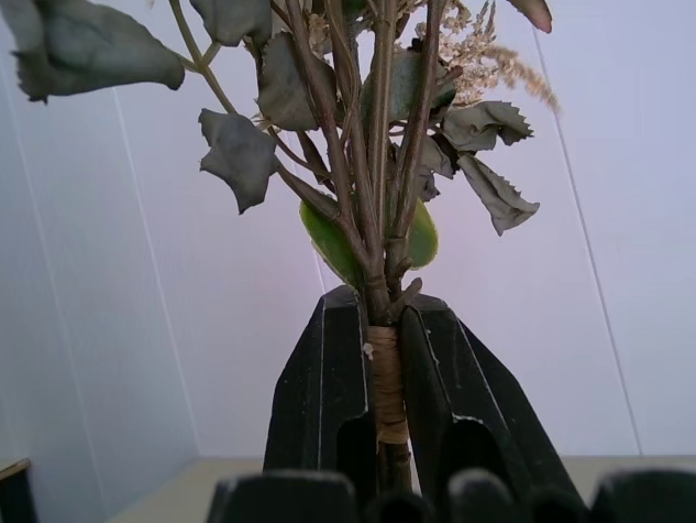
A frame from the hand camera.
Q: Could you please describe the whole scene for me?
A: A black two-jawed gripper is closed around a bundle of plant stems bound with a tan wrapping. The stems carry wilted grey-green leaves, a couple of greener leaves and some dry, beige flower clusters. Behind them are pale walls with thin seams and a light beige surface.
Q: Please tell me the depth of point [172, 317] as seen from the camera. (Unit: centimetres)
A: 86.2 cm
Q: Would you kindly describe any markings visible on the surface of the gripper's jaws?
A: The black jaws have pale scuffs and worn, whitish lines along their edges.
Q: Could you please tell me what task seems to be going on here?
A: Gripping a bunch of dried stems
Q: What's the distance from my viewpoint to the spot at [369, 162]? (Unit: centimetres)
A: 10.0 cm
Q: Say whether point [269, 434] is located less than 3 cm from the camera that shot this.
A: No
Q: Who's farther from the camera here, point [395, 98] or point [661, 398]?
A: Point [661, 398]
